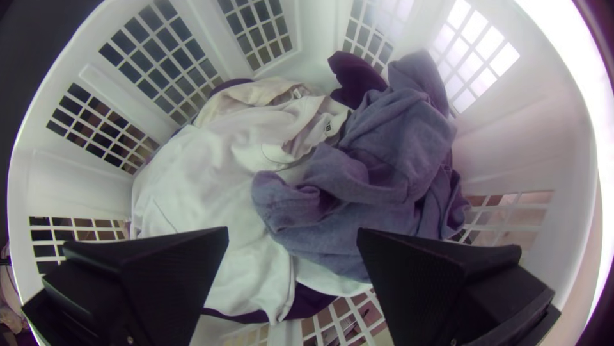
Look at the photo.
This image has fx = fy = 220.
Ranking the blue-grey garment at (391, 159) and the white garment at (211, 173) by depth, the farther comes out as the white garment.
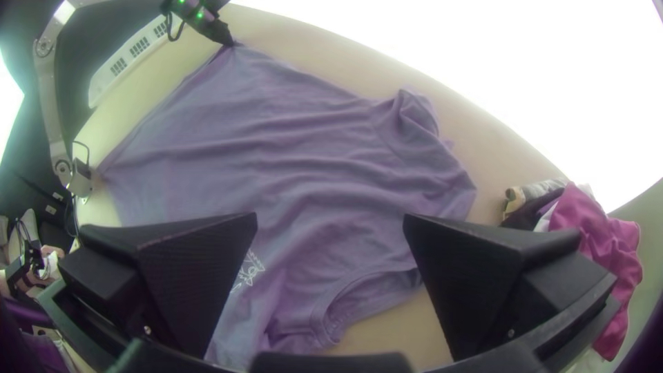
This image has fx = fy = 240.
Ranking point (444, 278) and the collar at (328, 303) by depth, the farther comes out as the collar at (328, 303).
